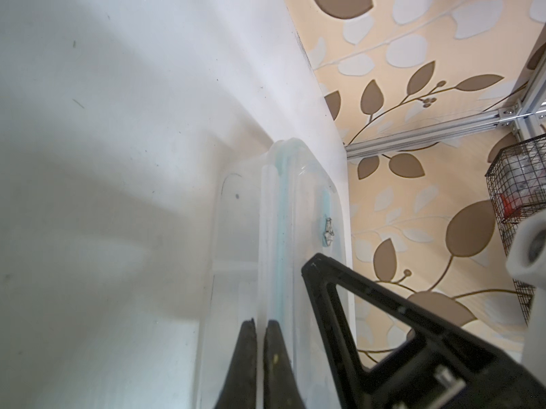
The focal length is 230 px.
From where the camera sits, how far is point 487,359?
0.102 metres

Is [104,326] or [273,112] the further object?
[273,112]

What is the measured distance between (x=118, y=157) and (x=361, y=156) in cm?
75.0

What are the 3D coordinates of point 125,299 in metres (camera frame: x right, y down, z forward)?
(-0.072, 0.043, 0.107)

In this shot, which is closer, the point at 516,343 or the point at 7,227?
the point at 7,227

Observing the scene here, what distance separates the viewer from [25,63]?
81 millimetres

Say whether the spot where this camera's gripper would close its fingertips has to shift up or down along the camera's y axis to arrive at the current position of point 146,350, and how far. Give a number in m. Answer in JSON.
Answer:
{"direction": "down", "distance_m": 0.019}

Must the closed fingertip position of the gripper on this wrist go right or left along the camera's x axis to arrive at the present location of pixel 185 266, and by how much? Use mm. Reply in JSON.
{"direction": "left", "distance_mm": 49}

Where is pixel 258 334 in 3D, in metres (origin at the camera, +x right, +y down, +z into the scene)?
(-0.006, 0.049, 0.091)

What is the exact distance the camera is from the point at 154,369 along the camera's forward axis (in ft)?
0.378

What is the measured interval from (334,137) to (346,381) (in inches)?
20.97

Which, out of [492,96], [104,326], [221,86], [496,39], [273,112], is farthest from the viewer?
[492,96]

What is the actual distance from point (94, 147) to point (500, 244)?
74.7 centimetres

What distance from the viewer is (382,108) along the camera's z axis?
60.7cm

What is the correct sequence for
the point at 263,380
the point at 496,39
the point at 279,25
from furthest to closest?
the point at 496,39 → the point at 279,25 → the point at 263,380

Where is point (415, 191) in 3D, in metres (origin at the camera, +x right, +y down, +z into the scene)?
(0.393, -0.035, 0.658)

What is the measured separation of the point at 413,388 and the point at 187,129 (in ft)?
0.591

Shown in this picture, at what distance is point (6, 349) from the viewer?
0.235 ft

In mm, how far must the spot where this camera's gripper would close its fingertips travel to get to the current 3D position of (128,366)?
68

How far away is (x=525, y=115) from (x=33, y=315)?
34.05 inches

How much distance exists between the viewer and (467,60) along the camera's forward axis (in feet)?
1.588

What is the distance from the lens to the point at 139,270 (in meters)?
0.114

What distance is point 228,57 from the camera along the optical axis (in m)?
0.203

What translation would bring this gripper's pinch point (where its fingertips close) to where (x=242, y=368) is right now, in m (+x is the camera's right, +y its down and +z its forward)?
(-0.004, -0.005, -0.028)

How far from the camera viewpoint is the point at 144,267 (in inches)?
4.59

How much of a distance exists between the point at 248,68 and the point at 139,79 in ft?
0.458

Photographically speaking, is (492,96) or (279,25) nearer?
(279,25)
